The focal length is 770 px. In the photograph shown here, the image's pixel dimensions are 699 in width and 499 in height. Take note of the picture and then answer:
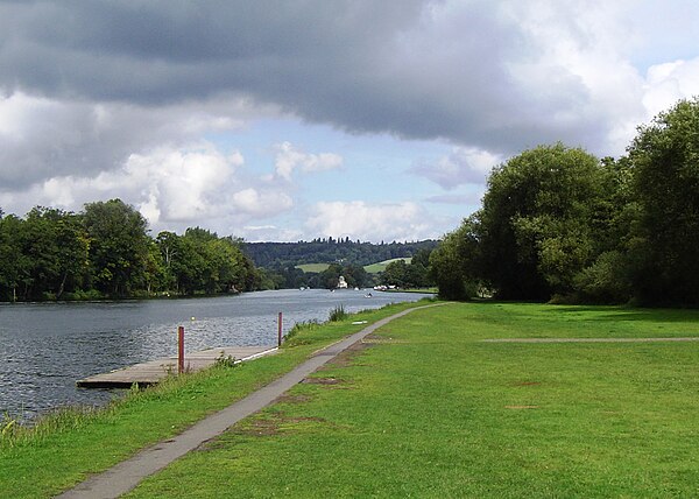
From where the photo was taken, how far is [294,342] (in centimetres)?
3762

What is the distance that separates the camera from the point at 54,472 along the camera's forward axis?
33.8 feet

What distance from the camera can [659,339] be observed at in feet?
102

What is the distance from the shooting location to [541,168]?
7938 centimetres

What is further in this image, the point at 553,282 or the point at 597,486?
the point at 553,282

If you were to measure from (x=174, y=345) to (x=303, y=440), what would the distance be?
114 ft

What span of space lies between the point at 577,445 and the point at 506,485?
2.67 meters

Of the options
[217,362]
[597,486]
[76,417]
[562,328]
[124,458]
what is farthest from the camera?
[562,328]

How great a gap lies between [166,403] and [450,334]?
23012 mm

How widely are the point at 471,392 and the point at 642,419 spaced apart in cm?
452

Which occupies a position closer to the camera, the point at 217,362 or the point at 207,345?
the point at 217,362

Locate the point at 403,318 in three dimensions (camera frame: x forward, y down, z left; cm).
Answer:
(4962, 447, -350)

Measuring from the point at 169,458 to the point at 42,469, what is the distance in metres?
1.72

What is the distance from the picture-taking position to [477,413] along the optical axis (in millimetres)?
14477

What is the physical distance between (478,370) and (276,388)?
6161mm

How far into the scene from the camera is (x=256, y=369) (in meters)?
24.2

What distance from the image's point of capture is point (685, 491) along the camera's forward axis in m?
8.80

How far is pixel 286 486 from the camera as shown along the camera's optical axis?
30.1ft

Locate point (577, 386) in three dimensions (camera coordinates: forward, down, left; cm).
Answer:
(1805, 321, -535)

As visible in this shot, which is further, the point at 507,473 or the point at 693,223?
the point at 693,223

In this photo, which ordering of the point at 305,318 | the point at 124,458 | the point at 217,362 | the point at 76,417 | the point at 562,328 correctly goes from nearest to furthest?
1. the point at 124,458
2. the point at 76,417
3. the point at 217,362
4. the point at 562,328
5. the point at 305,318

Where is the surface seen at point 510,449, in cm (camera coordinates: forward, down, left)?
(1120, 291, -235)

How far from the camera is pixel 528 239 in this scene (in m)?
77.8
